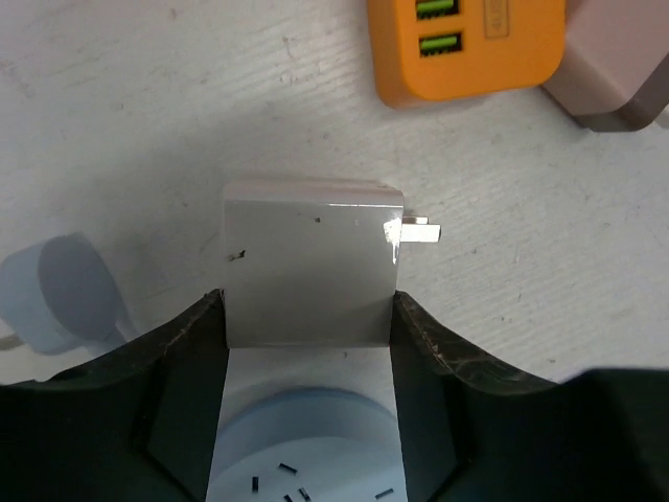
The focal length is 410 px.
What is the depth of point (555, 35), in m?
0.116
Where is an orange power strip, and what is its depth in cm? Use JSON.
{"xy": [440, 49], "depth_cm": 11.6}
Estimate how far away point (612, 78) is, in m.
0.126
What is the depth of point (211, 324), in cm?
11.7
